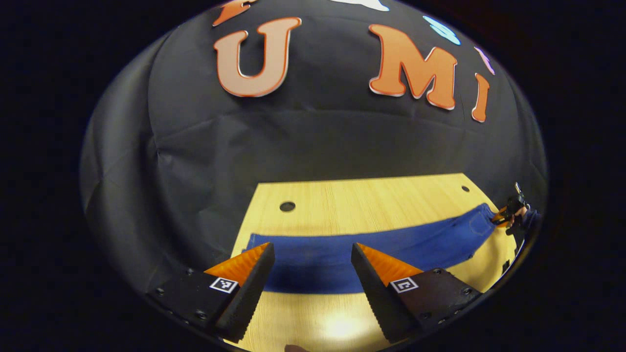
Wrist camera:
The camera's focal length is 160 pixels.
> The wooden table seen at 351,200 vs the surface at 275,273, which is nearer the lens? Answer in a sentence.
That would be the surface at 275,273.
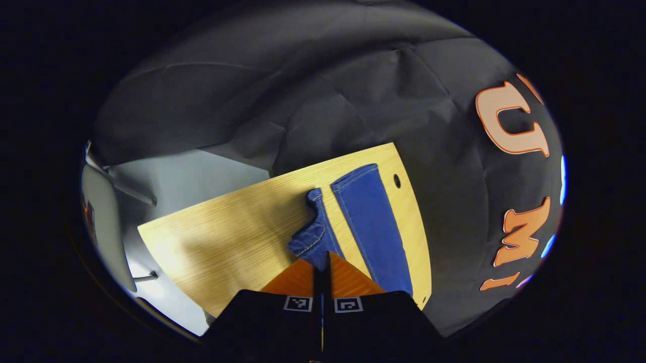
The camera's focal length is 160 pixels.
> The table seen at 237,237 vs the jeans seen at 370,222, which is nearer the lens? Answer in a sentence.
That would be the table.
